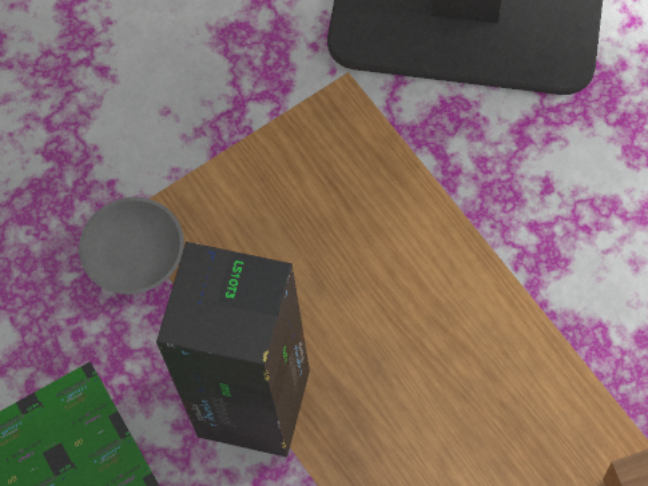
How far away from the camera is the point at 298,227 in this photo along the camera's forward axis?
1.20 metres

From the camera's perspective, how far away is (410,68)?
1244 millimetres

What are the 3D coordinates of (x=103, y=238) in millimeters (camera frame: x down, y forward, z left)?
(-4, 1202, 173)

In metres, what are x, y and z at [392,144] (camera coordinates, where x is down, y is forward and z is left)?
(-0.079, 1.229, -0.055)

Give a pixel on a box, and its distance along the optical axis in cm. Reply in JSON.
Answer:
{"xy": [237, 347], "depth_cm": 93.8}

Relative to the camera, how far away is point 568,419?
3.717ft

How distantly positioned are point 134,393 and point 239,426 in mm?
114

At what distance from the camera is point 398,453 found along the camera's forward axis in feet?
3.70

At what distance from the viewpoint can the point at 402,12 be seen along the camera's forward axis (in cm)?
126.5

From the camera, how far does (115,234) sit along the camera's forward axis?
1.20 m

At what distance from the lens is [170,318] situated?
3.109 ft

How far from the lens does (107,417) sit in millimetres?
1124
